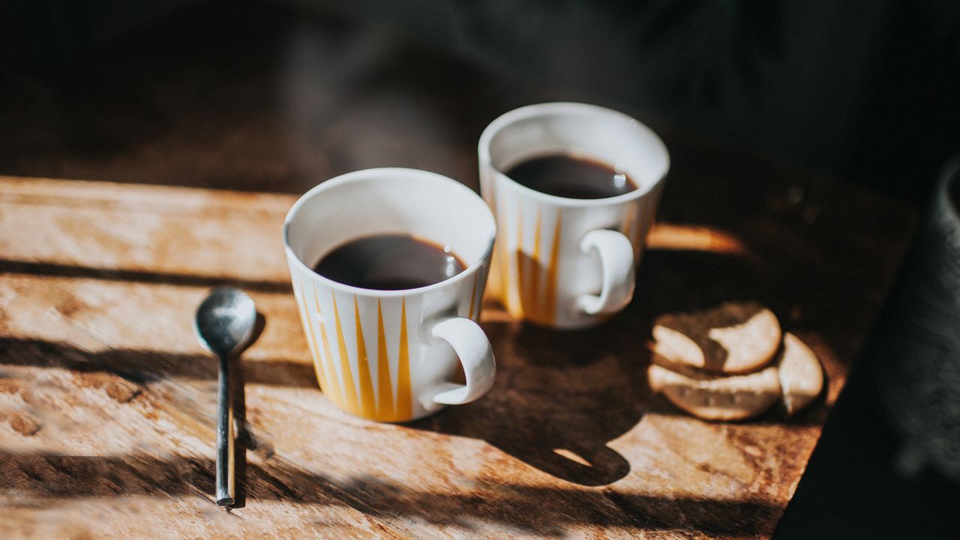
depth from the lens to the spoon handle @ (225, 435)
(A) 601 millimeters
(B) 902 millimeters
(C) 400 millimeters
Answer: C
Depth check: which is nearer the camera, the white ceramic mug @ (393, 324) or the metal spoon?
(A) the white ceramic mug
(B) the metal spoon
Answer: A
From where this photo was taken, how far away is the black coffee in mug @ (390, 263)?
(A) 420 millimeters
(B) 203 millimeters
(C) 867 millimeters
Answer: A
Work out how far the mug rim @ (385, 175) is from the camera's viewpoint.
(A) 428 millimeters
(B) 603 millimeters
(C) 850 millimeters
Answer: A
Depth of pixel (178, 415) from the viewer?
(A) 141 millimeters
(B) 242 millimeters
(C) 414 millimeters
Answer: C
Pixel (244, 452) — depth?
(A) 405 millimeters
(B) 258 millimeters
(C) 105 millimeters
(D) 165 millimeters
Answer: A
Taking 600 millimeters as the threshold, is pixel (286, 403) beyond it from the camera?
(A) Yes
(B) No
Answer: B
